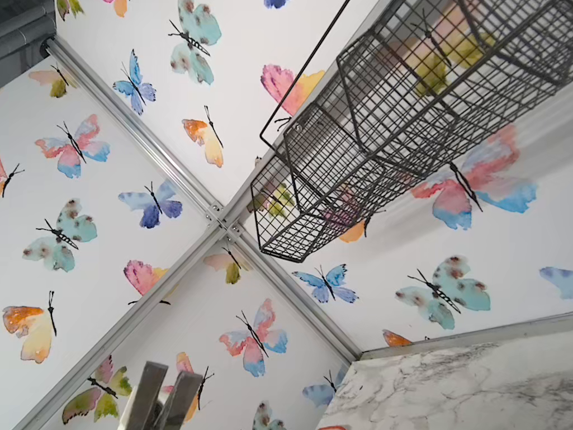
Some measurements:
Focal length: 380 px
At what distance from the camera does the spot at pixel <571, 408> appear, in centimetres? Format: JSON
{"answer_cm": 42.6}
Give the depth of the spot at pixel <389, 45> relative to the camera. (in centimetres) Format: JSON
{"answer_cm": 45.5}
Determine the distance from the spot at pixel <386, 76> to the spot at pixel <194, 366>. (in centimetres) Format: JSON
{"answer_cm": 56.4}
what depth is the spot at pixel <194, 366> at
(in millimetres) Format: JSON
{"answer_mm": 705}
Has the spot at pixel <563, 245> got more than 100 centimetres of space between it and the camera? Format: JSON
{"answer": false}
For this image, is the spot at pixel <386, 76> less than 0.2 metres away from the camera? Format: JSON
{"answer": false}
